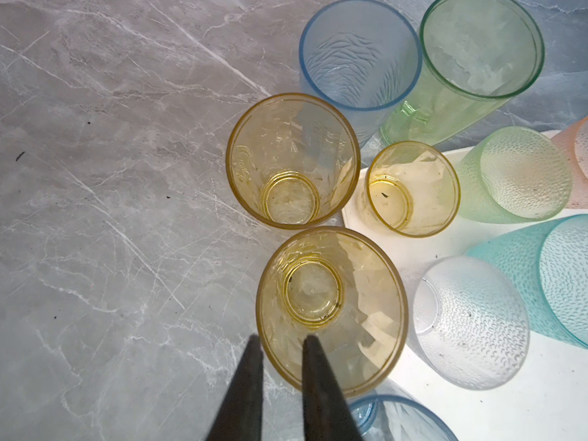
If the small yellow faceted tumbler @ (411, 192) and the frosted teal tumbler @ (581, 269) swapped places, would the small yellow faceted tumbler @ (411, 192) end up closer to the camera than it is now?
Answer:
yes
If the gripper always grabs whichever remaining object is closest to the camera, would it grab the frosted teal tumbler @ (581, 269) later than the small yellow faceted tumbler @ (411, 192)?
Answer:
no
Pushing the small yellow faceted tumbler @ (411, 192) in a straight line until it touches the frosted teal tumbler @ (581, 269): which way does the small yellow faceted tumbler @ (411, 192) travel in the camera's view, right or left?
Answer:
right
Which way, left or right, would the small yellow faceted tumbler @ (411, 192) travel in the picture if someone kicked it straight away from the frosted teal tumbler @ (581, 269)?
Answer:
left
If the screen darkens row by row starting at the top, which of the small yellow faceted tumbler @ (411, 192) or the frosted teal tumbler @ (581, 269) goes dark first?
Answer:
the small yellow faceted tumbler
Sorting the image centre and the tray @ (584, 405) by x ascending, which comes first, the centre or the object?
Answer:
the centre
